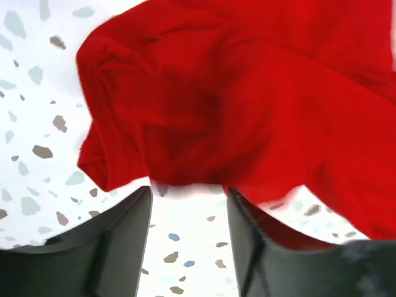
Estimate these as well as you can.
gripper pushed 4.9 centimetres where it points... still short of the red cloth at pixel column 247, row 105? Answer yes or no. Yes.
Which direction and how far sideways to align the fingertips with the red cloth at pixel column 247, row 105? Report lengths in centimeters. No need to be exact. right: 5
